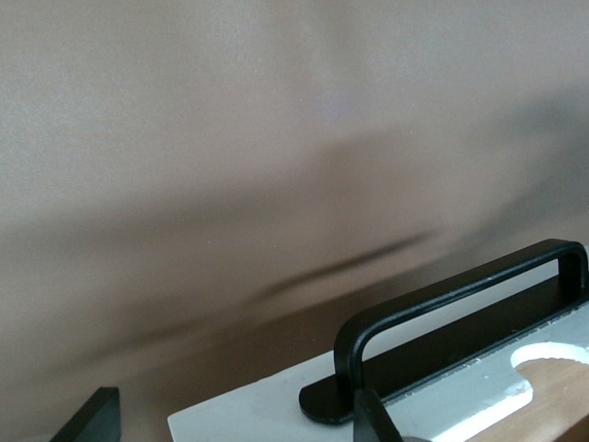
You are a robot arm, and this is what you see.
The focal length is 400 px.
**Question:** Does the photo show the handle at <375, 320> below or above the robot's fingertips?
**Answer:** above

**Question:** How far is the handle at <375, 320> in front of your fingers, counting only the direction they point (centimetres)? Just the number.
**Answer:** 2.5

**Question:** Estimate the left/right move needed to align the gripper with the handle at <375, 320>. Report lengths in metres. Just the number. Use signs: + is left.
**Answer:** -0.063

